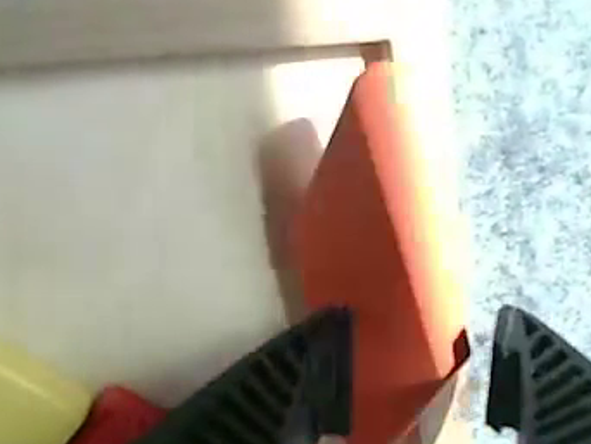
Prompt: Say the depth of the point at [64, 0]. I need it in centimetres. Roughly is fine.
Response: 11

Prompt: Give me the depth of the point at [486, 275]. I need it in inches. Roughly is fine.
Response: 6

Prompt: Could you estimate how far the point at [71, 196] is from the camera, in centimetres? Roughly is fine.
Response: 12

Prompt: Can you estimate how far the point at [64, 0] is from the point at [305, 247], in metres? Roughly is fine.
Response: 0.05

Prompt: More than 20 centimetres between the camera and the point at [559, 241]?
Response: no

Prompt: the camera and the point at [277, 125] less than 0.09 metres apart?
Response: no

